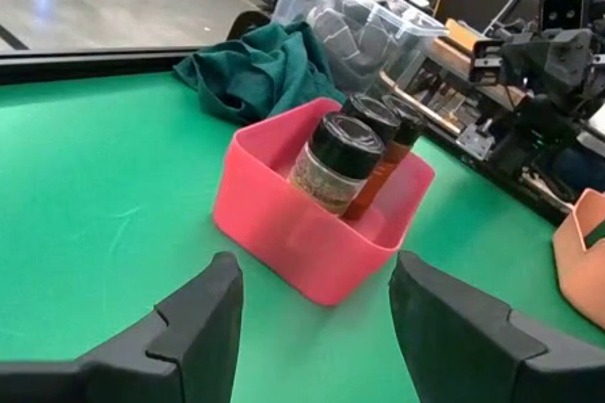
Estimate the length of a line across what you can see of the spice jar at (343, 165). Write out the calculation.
Physical size ≈ 4.6 cm
Edge pixels: (308, 141), (365, 180)
Apparent size = sqrt((365 - 308)^2 + (180 - 141)^2) = 69 px
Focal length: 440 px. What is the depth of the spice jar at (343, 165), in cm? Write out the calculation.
Depth = focal length * physical size / apparent size = 440 * 4.6 / 69 = 29.3 cm
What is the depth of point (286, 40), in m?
0.526
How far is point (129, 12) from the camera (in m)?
2.634
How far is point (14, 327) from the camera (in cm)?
23.3
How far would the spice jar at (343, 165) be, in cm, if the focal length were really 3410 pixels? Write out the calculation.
Depth = focal length * physical size / apparent size = 3410 * 4.6 / 69 = 227.3 cm
